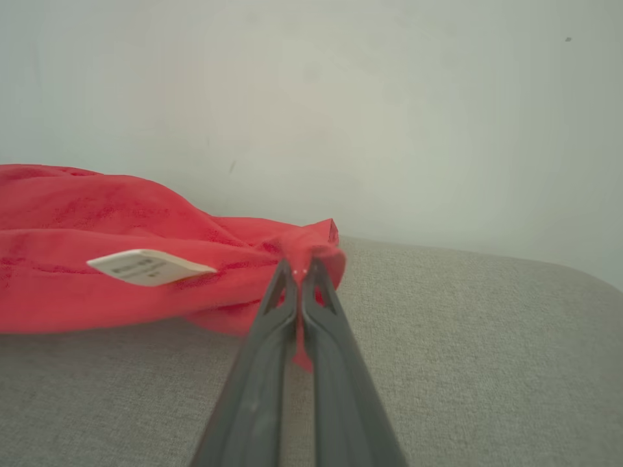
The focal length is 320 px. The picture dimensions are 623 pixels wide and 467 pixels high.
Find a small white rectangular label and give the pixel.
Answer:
[145,266]

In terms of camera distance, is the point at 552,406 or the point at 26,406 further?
the point at 552,406

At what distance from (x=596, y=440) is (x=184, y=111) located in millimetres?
544

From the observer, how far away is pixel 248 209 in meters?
0.523

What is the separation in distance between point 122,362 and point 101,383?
0.053 ft

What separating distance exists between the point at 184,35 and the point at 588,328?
541mm

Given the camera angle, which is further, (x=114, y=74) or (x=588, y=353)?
(x=114, y=74)

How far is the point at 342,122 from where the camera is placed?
0.436 metres

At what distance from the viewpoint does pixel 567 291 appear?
31.1 cm

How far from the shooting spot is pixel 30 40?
43.9cm

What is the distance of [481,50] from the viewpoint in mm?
374

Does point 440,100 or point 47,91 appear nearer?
point 440,100

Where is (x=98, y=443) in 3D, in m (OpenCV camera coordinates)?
(-0.112, 0.110, 0.155)

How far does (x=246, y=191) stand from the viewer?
508mm

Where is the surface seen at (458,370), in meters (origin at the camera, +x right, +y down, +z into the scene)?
(0.102, 0.095, 0.212)

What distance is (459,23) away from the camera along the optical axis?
36.5 centimetres

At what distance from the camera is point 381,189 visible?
0.474m

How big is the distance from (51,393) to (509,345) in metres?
0.312
